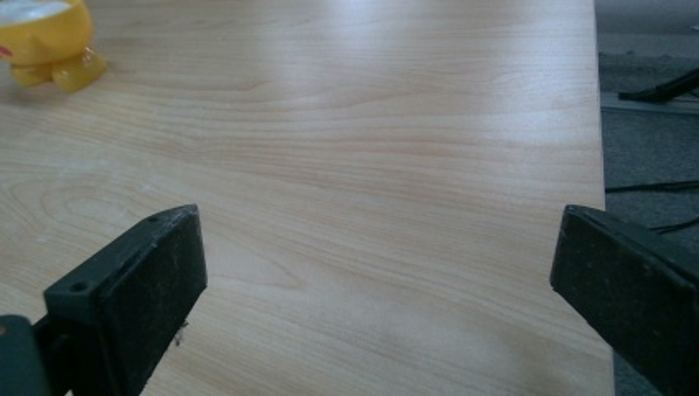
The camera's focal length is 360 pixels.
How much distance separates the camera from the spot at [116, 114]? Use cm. Approximately 26 centimetres.
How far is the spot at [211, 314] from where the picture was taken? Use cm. Close to 14 centimetres.
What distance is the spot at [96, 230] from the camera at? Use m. The depth is 0.18 metres.
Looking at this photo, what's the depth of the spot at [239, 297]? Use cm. About 14 centimetres.
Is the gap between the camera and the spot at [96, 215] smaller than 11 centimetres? Nope
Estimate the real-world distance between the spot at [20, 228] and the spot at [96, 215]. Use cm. It comes to 4 centimetres.
